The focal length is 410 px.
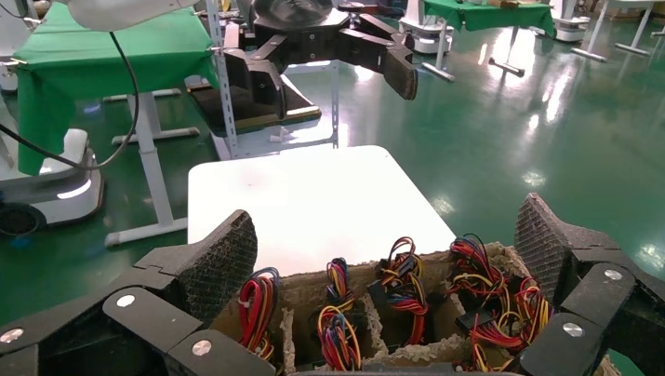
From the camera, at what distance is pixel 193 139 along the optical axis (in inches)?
101.87

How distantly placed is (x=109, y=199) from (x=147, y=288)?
7.199 ft

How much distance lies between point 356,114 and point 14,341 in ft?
9.079

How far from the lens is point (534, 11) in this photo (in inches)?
121.78

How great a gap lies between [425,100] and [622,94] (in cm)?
159.6

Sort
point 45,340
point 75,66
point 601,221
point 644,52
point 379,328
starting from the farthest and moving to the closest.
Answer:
point 644,52
point 601,221
point 75,66
point 379,328
point 45,340

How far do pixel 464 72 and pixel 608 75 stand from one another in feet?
4.099

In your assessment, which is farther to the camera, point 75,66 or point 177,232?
point 177,232

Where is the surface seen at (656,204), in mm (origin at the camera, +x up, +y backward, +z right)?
(-82, -1923, 1623)

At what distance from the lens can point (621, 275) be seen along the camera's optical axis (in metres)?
0.092

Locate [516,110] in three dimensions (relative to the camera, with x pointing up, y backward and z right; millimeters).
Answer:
(549, -2774, 1300)

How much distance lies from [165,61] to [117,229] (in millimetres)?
816

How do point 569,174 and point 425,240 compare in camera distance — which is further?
point 569,174

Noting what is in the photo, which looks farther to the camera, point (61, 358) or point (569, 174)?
point (569, 174)

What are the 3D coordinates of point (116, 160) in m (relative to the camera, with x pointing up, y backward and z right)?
(0.155, -2.343, -1.209)

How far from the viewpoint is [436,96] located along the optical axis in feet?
9.764

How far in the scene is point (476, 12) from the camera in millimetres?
2958

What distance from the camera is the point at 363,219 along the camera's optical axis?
0.952m

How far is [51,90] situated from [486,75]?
118.77 inches

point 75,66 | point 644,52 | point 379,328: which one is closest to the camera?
point 379,328

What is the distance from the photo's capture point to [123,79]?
144.5cm

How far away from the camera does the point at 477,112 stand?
274.2 centimetres

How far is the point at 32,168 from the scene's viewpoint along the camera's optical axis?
1.351 m
